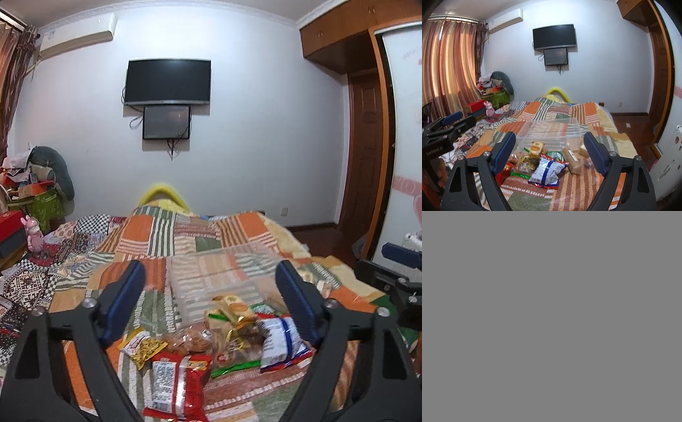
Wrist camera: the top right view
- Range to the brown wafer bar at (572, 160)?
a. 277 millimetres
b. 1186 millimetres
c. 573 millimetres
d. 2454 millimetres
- a.
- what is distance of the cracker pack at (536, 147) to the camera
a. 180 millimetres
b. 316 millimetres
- b.
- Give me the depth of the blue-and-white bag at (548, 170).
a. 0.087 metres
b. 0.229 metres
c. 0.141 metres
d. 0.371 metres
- b.
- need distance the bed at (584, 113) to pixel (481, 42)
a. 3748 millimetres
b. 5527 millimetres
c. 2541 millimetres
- c.
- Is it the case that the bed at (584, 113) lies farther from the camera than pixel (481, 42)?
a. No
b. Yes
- a.
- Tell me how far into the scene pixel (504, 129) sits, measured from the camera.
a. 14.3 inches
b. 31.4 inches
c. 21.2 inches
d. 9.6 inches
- c.
